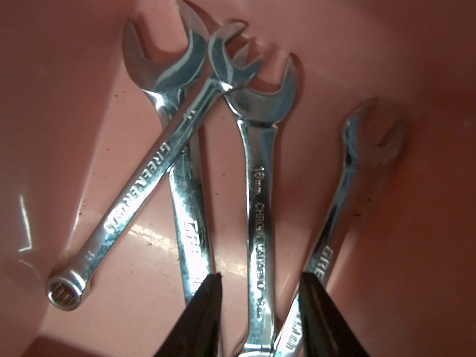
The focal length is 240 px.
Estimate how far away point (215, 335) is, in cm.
8.5
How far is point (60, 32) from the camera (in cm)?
8.0
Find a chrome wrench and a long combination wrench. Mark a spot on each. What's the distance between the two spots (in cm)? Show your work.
Chrome wrench: pixel (66, 285), depth ≈ 11.6 cm
Long combination wrench: pixel (260, 110), depth ≈ 10.6 cm
Offset across the image ≈ 12.3 cm
Depth offset = 11.6 - 10.6 = 1.0 cm
Distance = √(offset across the image² + depth offset²) = √(12.3² + 1.0²) = 12.3 cm
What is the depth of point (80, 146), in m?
0.104
